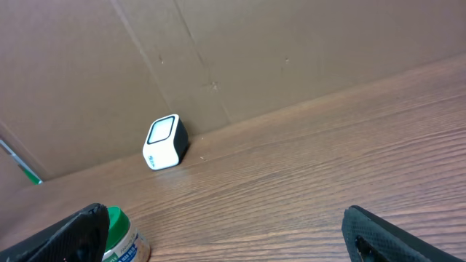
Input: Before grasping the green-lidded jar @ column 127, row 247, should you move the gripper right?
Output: No.
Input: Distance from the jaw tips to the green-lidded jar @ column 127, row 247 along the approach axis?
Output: About 14.5 cm, forward only.
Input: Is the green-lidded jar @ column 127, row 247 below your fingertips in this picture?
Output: Yes.
